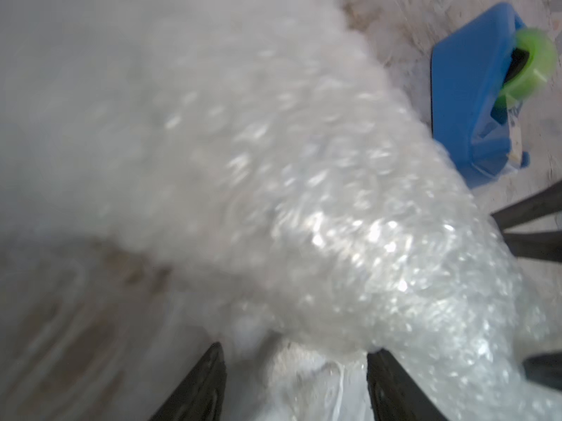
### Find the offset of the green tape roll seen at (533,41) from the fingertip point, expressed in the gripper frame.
Right by 16.0 cm, up by 11.6 cm and forward by 12.9 cm.

